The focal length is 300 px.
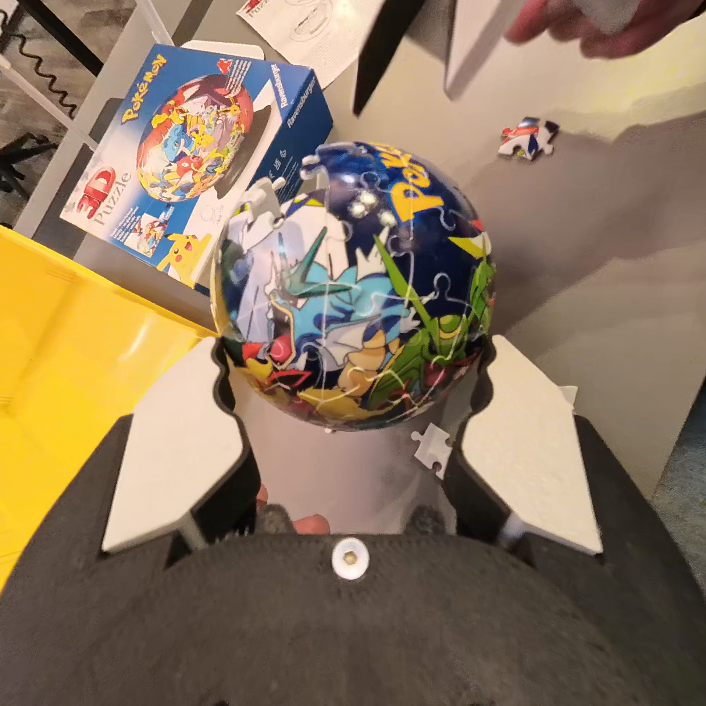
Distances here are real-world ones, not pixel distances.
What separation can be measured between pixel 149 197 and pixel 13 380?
11.38 inches

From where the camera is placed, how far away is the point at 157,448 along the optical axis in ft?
0.24

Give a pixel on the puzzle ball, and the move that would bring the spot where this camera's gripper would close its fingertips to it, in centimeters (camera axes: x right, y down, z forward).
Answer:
(355, 282), offset (0.1, -1.0, -5.7)

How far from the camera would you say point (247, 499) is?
7.3 centimetres

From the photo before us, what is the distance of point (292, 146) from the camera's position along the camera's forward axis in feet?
0.79

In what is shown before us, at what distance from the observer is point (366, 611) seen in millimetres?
43

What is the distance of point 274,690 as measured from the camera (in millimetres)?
37

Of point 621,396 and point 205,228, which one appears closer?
point 621,396

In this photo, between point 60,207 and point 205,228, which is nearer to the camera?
point 205,228

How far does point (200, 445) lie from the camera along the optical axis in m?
0.07

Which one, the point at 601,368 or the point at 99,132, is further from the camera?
the point at 99,132

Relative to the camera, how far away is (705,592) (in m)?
0.16

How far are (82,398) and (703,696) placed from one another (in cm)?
42.1

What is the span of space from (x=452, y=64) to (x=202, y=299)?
261mm

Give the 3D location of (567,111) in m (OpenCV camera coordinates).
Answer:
(0.145, -0.163, 0.201)

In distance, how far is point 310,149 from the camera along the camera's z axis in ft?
0.85

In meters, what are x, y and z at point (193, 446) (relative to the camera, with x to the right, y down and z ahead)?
(-0.039, 0.023, 0.072)

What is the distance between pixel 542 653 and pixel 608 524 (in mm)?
31
